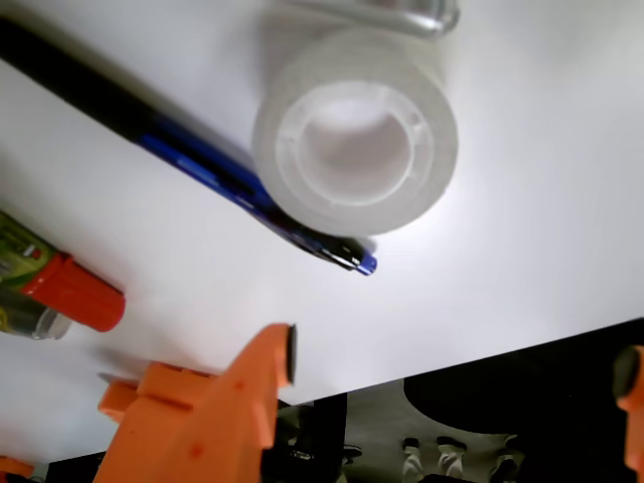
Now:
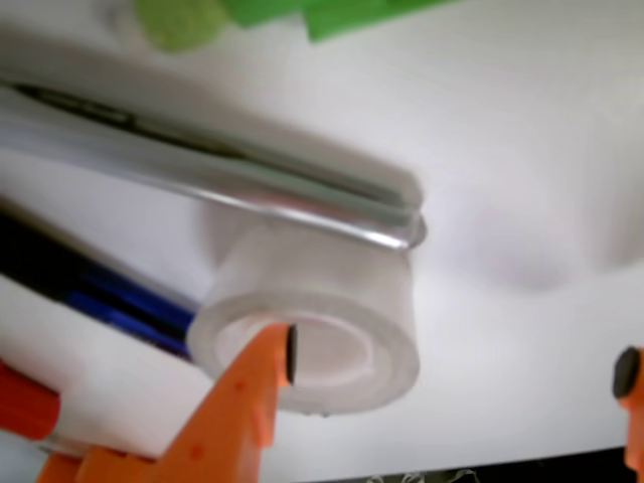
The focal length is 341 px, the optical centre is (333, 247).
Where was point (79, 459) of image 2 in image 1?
[136, 384]
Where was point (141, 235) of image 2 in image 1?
[202, 71]
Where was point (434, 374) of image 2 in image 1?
[469, 225]
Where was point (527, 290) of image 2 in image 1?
[557, 96]
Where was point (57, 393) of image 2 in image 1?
[122, 292]
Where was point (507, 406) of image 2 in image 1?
[542, 261]
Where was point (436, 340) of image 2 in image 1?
[470, 177]
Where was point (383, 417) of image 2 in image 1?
[421, 290]
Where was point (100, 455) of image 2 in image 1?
[158, 369]
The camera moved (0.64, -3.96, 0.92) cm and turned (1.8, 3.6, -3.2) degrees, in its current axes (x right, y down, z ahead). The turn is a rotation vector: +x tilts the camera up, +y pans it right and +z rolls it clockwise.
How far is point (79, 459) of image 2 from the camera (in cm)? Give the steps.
Match in image 1: (136, 384)
Lens distortion: small
Corrected for the turn = (136, 384) rotated by (-1.8, -3.6, 3.2) degrees = (95, 390)
Disparity in y = 390 - 459 = -69 px
Pixels from centre = 390 - 247 = 143 px
Depth = (focal length × move down - pixels from centre × move ahead) / disparity = (341 × (-3.96) - 143 × 0.92) / (-69) = (-1350.36 - 131.56) / (-69) = -1481.92 / (-69) = 21.5 cm
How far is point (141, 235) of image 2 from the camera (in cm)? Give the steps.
Match in image 1: (202, 71)
Lens distortion: small
Corrected for the turn = (202, 71) rotated by (-1.8, -3.6, 3.2) degrees = (189, 72)
Disparity in y = 72 - 235 = -163 px
Pixels from centre = 72 - 247 = -175 px
Depth = (focal length × move down - pixels from centre × move ahead) / disparity = (341 × (-3.96) - (-175) × 0.92) / (-163) = (-1350.36 - (-161)) / (-163) = -1189.36 / (-163) = 7.3 cm
